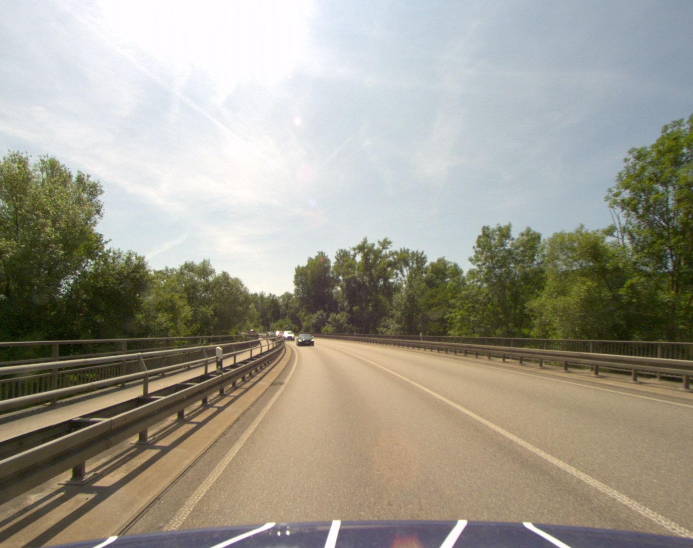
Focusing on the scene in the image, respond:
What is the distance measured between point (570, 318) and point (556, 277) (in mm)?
3359

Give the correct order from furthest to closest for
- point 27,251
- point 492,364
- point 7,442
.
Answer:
1. point 27,251
2. point 492,364
3. point 7,442

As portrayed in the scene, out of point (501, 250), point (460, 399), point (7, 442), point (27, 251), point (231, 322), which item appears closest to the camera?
point (7, 442)

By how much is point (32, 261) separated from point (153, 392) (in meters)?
13.6

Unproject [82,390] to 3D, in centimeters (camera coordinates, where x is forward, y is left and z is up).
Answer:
(742, 560, -246)

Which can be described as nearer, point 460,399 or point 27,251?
point 460,399

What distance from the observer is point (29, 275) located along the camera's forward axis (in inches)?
684

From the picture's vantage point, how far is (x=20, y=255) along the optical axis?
652 inches

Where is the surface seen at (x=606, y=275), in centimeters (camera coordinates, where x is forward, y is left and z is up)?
(1862, -1259, -23)

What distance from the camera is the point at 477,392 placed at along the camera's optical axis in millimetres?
9436

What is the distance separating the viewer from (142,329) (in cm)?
2047

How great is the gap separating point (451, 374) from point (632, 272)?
9.20 metres

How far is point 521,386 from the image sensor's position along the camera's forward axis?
10.1 meters

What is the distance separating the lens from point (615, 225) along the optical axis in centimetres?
1812

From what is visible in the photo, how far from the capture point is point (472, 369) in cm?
1479

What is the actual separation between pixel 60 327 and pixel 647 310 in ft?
97.4

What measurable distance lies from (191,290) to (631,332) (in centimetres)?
5175

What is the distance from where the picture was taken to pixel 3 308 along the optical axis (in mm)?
16912

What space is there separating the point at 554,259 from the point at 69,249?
25.3 m

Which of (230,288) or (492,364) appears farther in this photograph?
(230,288)

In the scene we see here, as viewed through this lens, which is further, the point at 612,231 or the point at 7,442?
the point at 612,231

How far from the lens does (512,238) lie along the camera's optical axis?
35202 millimetres

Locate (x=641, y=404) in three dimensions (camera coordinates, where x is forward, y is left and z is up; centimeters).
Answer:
(751, -607, -270)
